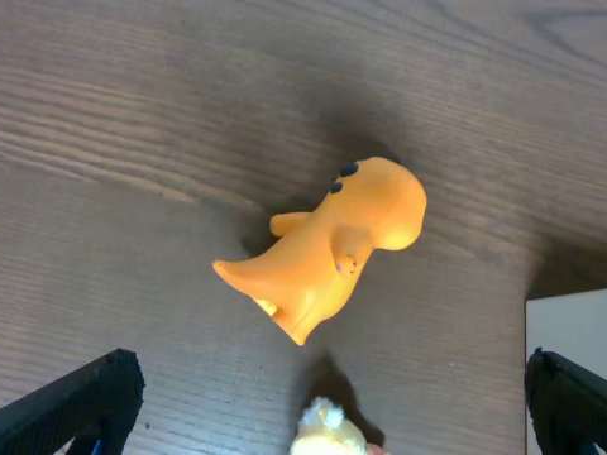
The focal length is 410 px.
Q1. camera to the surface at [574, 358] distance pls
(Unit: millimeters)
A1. 246 millimeters.

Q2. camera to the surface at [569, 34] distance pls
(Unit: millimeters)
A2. 381 millimeters.

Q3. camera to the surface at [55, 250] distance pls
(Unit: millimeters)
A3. 300 millimeters.

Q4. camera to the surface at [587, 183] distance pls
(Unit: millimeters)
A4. 341 millimeters.

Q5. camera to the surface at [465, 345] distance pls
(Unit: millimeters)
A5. 299 millimeters.

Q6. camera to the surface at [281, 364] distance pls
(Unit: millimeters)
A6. 289 millimeters.

